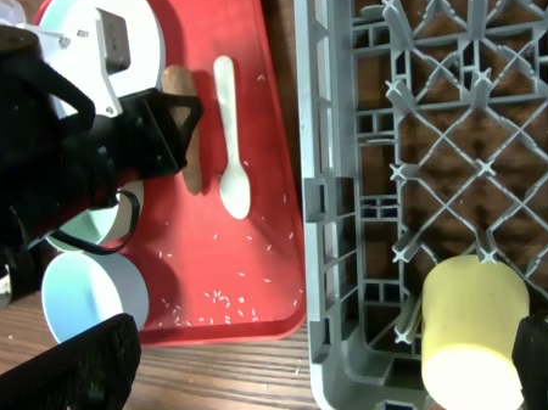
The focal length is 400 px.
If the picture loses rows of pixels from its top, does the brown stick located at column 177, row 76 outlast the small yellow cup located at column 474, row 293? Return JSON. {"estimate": "no"}
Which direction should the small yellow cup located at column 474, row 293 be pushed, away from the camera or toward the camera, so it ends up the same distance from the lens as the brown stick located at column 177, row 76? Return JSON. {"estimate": "away from the camera"}
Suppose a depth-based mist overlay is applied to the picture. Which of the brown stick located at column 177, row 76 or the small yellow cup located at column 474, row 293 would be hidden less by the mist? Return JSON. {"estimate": "the small yellow cup"}
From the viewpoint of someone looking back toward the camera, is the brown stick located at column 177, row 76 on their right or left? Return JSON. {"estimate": "right"}
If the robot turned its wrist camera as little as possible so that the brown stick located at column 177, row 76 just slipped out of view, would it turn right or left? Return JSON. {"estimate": "right"}
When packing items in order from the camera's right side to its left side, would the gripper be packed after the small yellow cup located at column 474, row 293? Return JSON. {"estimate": "yes"}
